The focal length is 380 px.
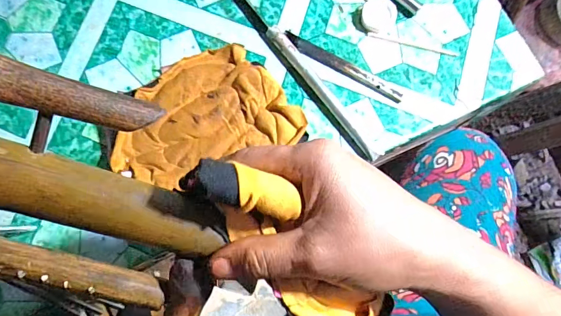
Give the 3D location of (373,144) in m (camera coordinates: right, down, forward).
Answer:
(0.083, -0.012, 0.340)

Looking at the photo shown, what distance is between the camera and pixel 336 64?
358 millimetres

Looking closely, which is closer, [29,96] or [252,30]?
[29,96]

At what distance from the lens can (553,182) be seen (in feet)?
3.070

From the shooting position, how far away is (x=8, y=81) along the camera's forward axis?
15.9 cm

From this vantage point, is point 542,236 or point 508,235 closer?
point 508,235

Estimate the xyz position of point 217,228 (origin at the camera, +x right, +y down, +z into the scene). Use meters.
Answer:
(-0.033, 0.037, 0.198)

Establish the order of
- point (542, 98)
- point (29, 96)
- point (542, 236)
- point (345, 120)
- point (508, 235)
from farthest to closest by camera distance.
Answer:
1. point (542, 236)
2. point (542, 98)
3. point (508, 235)
4. point (345, 120)
5. point (29, 96)

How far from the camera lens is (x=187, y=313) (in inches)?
8.22

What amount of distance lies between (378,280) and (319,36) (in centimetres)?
26.5

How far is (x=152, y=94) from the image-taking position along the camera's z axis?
343 millimetres

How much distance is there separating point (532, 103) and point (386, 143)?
490 mm

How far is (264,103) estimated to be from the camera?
0.349 meters

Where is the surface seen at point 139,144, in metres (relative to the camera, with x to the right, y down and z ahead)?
(-0.125, -0.012, 0.336)

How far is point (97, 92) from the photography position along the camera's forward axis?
17.3 centimetres

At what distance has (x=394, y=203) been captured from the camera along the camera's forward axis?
185mm

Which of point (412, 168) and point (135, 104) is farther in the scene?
point (412, 168)

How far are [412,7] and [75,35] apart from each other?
32.9 centimetres

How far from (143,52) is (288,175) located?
0.810ft

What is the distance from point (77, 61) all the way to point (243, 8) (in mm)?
166

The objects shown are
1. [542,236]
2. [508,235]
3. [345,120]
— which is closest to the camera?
[345,120]

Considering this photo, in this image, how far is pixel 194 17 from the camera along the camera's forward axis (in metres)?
0.374

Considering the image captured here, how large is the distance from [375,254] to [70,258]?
0.156m
